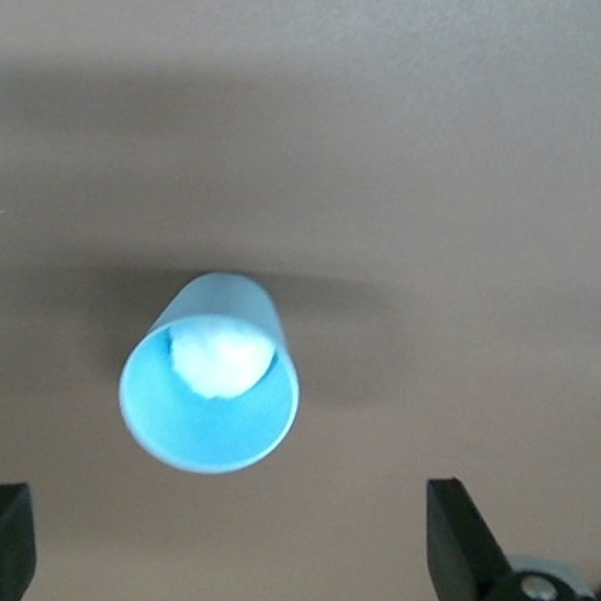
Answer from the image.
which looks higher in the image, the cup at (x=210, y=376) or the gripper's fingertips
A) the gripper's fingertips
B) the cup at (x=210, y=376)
B) the cup at (x=210, y=376)

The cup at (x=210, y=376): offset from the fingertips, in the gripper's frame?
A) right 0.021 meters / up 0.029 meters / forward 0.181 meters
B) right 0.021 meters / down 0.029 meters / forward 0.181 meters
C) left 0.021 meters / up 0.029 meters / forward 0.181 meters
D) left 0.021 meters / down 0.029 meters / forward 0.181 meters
D) left 0.021 meters / down 0.029 meters / forward 0.181 meters

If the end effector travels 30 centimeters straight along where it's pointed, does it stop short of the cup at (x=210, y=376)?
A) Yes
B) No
B) No

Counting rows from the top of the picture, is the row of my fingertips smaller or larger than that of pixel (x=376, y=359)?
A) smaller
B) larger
B) larger

